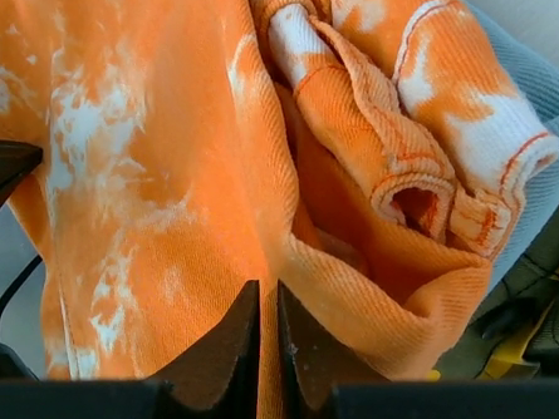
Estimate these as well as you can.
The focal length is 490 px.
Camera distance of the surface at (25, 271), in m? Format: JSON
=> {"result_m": 0.454}
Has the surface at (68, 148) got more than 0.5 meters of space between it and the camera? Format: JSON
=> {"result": false}
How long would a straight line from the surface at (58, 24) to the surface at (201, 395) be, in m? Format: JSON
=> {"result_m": 0.250}
